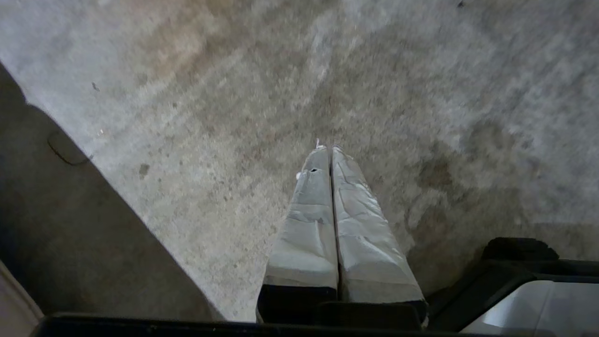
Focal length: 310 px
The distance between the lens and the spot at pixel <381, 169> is 57 cm.
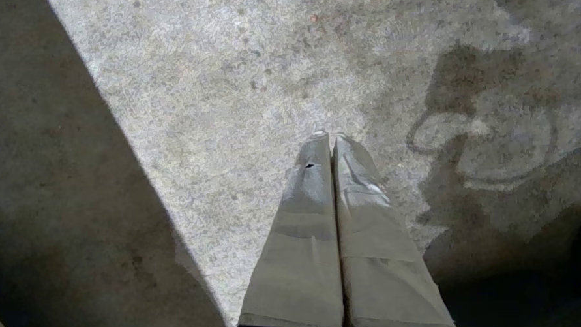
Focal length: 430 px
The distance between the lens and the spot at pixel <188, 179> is 48 cm.
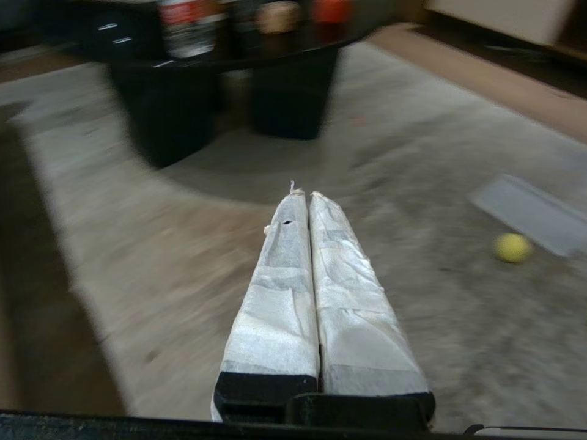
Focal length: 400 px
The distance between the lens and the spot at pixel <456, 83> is 165 cm.
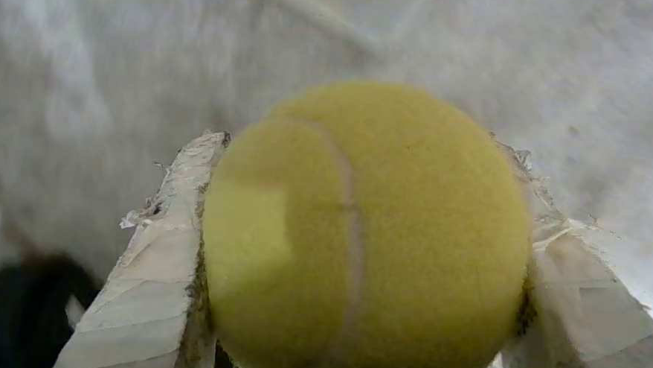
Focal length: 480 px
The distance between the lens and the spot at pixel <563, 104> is 42 cm.
